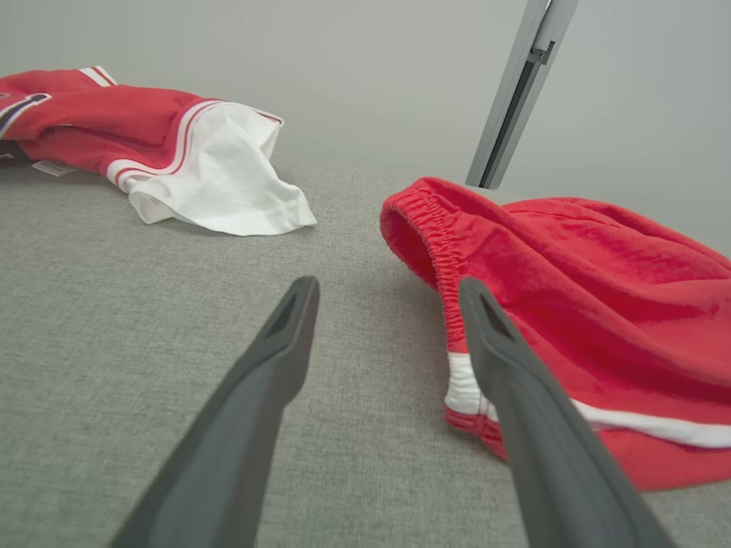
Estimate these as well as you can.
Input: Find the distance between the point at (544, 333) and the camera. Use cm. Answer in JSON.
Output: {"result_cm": 18.2}
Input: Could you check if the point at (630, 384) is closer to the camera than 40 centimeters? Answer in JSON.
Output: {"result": true}
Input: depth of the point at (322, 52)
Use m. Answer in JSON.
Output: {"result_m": 0.578}
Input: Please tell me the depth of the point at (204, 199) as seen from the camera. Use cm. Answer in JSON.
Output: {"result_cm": 24.7}
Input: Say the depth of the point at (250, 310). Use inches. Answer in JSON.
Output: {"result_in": 7.9}
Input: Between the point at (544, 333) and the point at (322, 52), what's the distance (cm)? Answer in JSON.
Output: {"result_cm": 56.9}
